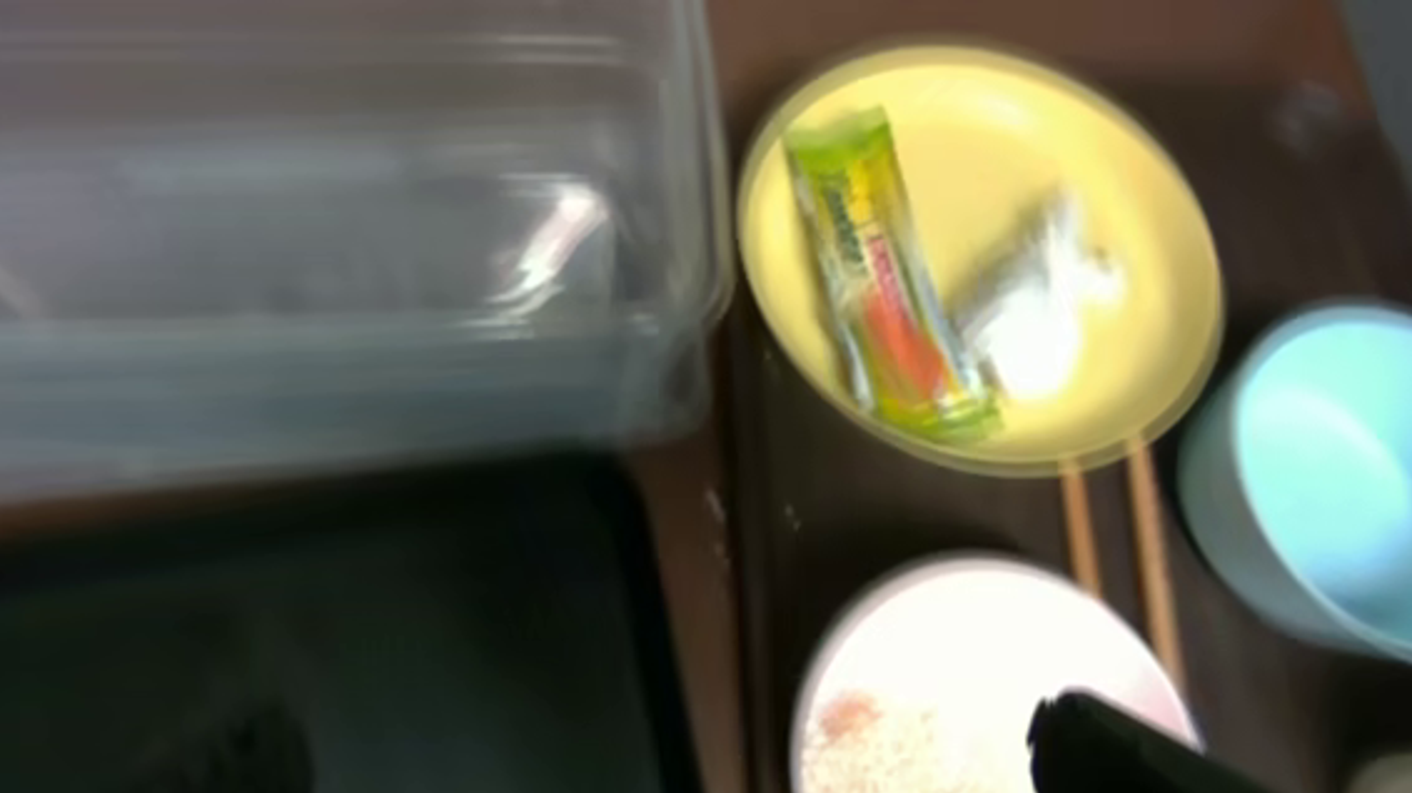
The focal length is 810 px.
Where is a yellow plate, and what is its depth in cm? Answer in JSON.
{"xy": [1011, 135], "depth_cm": 34.4}
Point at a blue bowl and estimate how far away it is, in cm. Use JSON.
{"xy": [1320, 437], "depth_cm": 31.3}
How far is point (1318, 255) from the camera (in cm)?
34.7
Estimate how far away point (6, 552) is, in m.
0.25
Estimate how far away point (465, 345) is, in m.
0.20
